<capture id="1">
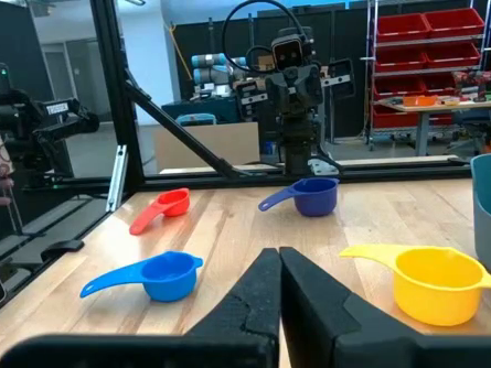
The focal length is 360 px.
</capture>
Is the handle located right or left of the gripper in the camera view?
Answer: Left.
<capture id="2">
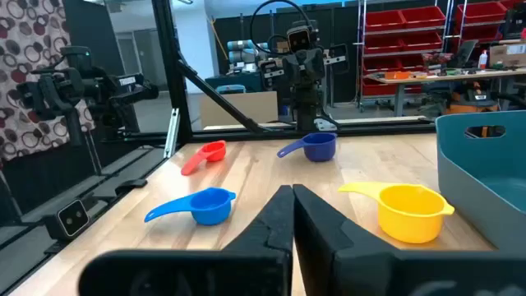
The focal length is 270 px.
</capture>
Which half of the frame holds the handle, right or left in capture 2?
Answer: Left.
